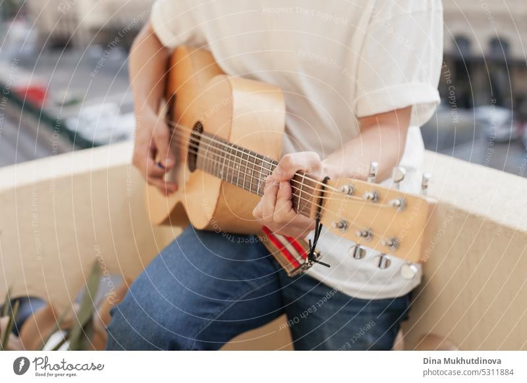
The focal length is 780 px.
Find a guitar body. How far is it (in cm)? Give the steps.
Position in the image: (219, 121)
Edges: (204, 229), (211, 54)
Size in pixels = √((211 - 204)² + (229 - 54)²) = 175 px
True size ≈ 40.1 cm
Distance = focal length × true size / size in pixels = 780 × 40.1 / 175 = 178.7 cm
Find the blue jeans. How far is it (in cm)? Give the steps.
Position in the image: (241, 300)
Edges: (130, 292), (404, 316)
Size in pixels = √((404 - 130)² + (316 - 292)²) = 275 px
True size ≈ 63.7 cm
Distance = focal length × true size / size in pixels = 780 × 63.7 / 275 = 180.7 cm
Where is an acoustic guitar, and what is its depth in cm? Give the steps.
Position in the image: (251, 153)
Edges: (166, 115), (423, 249)
Size in pixels = √((423 - 166)² + (249 - 115)²) = 290 px
True size ≈ 63.1 cm
Distance = focal length × true size / size in pixels = 780 × 63.1 / 290 = 169.7 cm
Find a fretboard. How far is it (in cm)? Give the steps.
Position in the image: (250, 170)
Edges: (199, 148), (312, 197)
Size in pixels = √((312 - 199)² + (197 - 148)²) = 123 px
True size ≈ 25.9 cm
Distance = focal length × true size / size in pixels = 780 × 25.9 / 123 = 164.2 cm
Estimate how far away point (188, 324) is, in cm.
177.4
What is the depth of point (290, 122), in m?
1.71
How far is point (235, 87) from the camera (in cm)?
173.4
